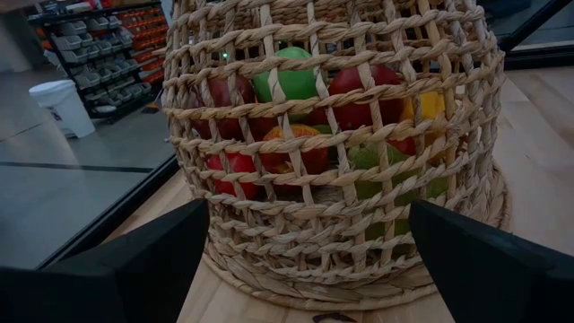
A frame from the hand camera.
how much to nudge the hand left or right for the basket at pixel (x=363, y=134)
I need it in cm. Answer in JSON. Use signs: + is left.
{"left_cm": -3.4}

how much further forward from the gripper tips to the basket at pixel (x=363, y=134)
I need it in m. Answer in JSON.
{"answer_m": 0.071}

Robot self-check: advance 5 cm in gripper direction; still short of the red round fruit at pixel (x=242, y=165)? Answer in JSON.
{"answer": true}

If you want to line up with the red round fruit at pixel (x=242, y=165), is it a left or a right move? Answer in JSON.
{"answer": "left"}

